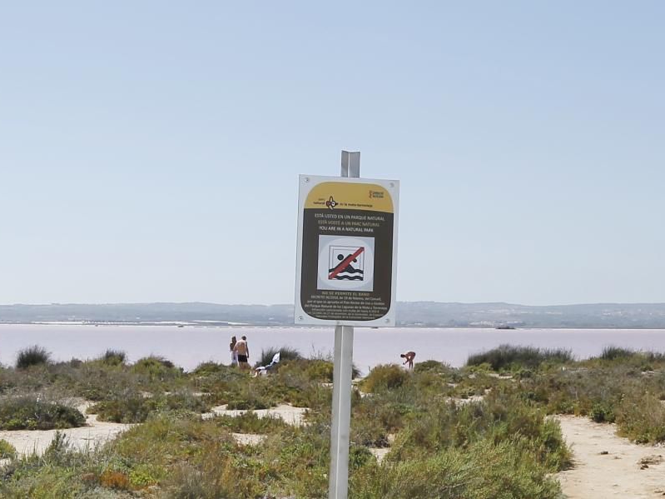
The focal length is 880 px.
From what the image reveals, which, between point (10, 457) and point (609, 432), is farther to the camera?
point (609, 432)

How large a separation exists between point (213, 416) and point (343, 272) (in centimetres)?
963

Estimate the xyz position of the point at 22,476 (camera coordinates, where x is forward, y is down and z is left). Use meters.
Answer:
(8.77, 2.26, 3.10)

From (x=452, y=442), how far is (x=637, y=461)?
3.26 metres

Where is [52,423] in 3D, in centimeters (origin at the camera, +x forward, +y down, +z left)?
(1500, 297, 478)

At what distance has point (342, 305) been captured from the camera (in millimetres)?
6532

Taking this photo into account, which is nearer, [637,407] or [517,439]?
[517,439]

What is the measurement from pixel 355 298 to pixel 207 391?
15444 millimetres

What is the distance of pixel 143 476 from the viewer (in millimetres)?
9303

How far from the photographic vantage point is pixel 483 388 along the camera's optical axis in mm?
22989

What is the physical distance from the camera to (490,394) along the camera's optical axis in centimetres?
1509

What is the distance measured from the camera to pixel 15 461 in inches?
371

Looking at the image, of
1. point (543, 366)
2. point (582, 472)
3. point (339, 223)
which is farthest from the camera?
point (543, 366)

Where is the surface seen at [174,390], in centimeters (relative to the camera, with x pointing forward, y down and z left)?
(2100, 336, 378)

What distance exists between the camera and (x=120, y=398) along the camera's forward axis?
1703cm

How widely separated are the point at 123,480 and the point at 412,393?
407 inches

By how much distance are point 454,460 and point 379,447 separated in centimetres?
421

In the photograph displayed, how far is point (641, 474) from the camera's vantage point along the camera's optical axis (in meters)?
11.5

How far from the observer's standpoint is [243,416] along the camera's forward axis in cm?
1513

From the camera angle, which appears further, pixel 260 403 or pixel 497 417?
pixel 260 403

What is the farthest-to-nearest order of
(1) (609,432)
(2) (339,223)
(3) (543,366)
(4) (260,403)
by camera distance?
(3) (543,366), (4) (260,403), (1) (609,432), (2) (339,223)

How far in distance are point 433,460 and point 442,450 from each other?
4.36 feet

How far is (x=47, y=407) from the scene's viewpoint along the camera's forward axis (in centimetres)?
1532
